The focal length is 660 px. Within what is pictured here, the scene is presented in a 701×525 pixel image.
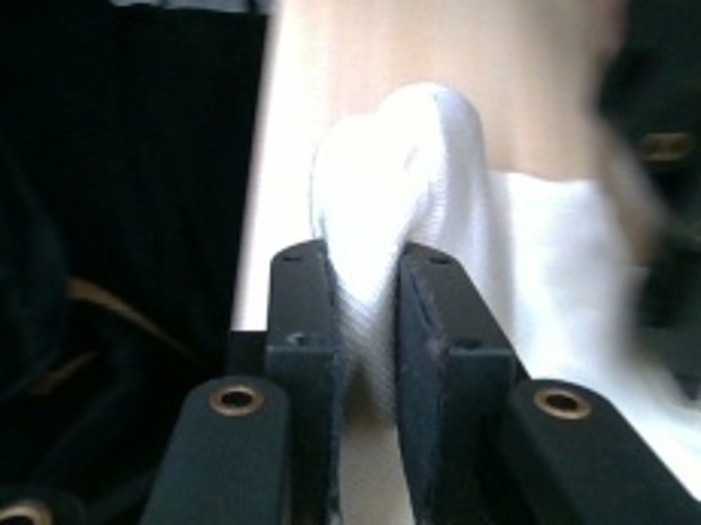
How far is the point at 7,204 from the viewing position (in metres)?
0.247

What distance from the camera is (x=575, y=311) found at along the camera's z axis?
174mm

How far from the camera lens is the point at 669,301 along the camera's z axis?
14.1 centimetres

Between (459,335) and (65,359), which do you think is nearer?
(459,335)

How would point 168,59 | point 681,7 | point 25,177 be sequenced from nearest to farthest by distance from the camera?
1. point 681,7
2. point 25,177
3. point 168,59

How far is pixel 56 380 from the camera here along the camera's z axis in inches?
10.59

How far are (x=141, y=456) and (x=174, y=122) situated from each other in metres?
0.153

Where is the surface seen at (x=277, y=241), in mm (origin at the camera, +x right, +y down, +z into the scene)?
(-21, -6, 185)

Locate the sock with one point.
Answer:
(405, 156)

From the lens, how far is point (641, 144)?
0.115 meters

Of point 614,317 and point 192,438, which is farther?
point 614,317

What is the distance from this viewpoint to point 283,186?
19.0 cm

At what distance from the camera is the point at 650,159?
118 mm

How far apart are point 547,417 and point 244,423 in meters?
0.029

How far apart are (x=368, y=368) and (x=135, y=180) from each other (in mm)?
234

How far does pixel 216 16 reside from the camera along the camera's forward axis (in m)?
0.335

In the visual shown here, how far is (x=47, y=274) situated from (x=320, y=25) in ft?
0.470

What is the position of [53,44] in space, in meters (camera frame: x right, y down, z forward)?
(-0.141, -0.104, 0.298)
